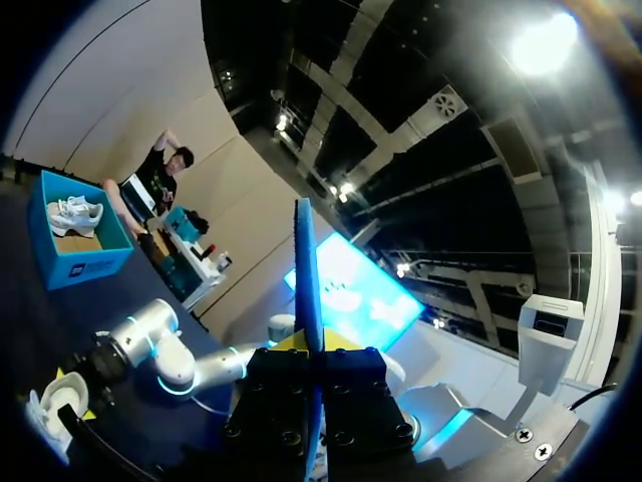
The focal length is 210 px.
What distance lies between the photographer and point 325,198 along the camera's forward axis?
22.800 ft

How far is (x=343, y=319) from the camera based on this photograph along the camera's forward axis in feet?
5.00

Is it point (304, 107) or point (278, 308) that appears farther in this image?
point (304, 107)

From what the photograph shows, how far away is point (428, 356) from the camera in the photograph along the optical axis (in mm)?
2086

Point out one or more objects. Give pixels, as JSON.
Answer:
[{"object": "insole", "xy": [306, 270]}]

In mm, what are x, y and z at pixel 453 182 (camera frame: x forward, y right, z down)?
(3455, 2667, -1257)

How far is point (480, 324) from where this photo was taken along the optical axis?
4804mm

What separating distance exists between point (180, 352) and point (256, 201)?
6.970 feet

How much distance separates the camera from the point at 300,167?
677.2 centimetres

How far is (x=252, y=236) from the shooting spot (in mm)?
2196

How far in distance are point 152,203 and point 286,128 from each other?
561.5 cm

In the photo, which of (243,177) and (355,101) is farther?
(355,101)

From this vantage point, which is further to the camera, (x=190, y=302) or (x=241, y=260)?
(x=241, y=260)

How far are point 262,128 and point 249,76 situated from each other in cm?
198.0

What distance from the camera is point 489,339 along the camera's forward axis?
15.407 feet

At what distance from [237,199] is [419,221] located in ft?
14.13

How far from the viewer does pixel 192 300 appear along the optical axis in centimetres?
156.6

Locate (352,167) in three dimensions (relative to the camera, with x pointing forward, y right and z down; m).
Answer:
(5.293, 0.885, -2.073)
